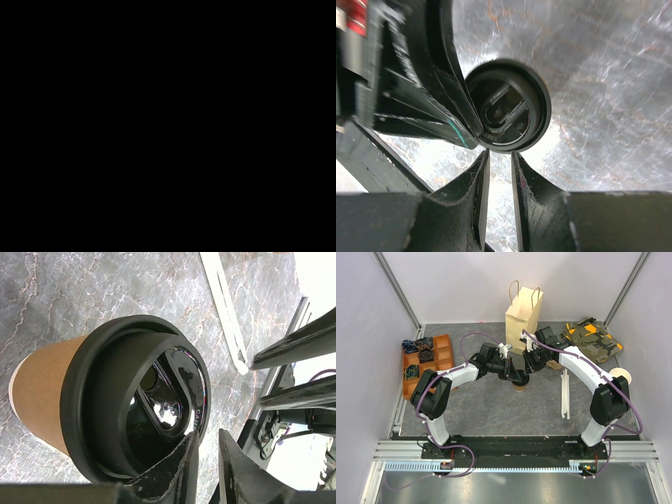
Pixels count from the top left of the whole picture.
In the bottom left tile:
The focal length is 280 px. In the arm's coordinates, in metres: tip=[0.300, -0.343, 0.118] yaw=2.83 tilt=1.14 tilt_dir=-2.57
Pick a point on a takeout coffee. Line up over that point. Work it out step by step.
Takeout coffee: pixel (40, 393)
Going straight down, the gripper lands at: (90, 417)
Error right in the image ~ -0.059 m
Error up in the image ~ 0.024 m
Image right, in the arm's axes = (cos(yaw), sin(yaw)) = (cos(2.83), sin(2.83)) = (-0.952, 0.307)
Image up, in the arm's axes = (-sin(yaw), cos(yaw)) = (-0.307, -0.952)
Move = error right * image right + error up * image up = -0.059 * (-0.952, 0.307) + 0.024 * (-0.307, -0.952) = (0.049, -0.041) m
New position = tip + move = (0.300, -0.343) + (0.049, -0.041) = (0.349, -0.384) m
Distance to move = sqrt(0.049**2 + (-0.041)**2) = 0.064 m
Lined up already (within 0.02 m)? 0.064 >= 0.02, so no
